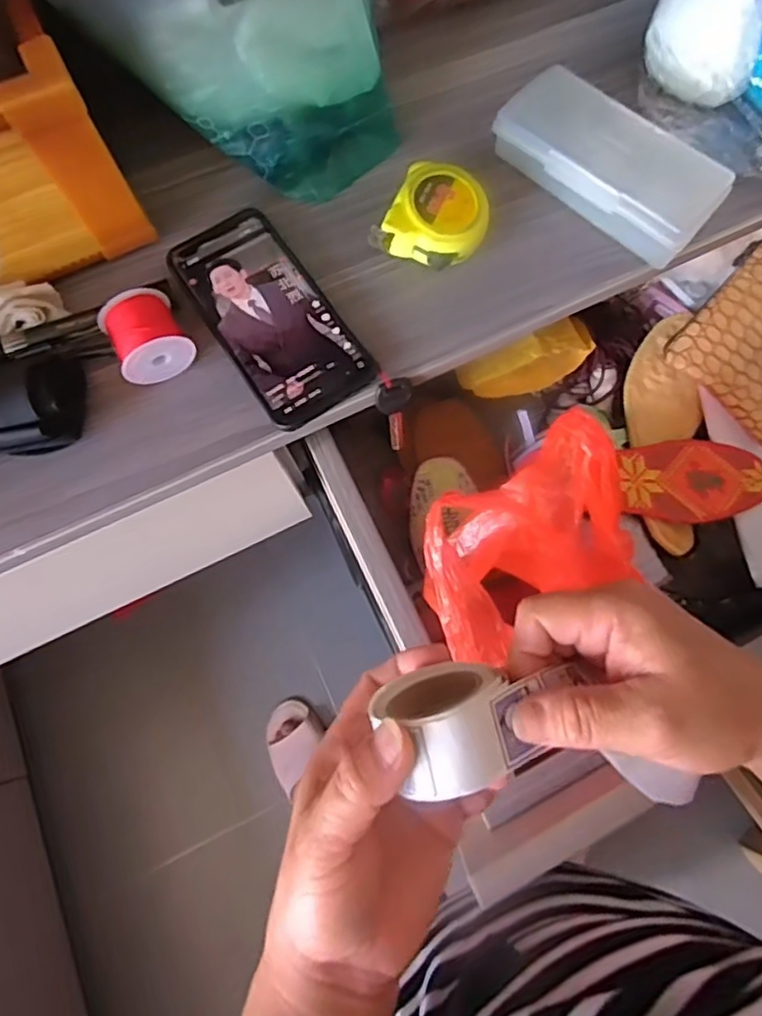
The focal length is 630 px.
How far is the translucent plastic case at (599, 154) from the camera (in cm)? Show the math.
Edge pixels: (516, 93), (704, 226)
Real size parallel to the image plane ≈ 17.1 cm
Size in the image = √((704 - 516)² + (226 - 93)²) = 230 px
Distance from the camera = focal length × real size / size in the image = 630 × 17.1 / 230 = 46.8 cm
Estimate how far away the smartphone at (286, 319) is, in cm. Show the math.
Edge pixels: (210, 228), (334, 407)
Real size parallel to the image plane ≈ 15.4 cm
Size in the image = √((334 - 210)² + (407 - 228)²) = 218 px
Distance from the camera = focal length × real size / size in the image = 630 × 15.4 / 218 = 44.5 cm
